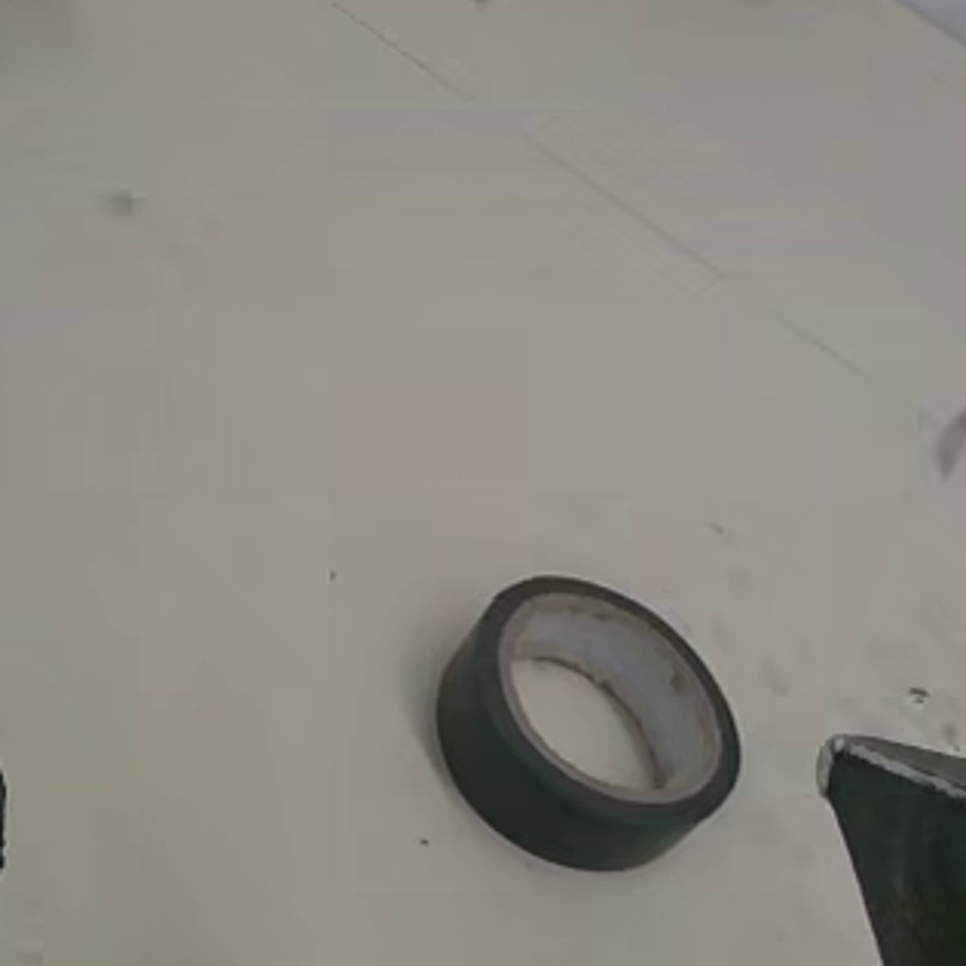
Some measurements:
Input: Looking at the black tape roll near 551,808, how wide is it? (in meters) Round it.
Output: approximately 0.05 meters
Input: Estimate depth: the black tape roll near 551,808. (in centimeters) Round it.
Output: approximately 18 centimeters
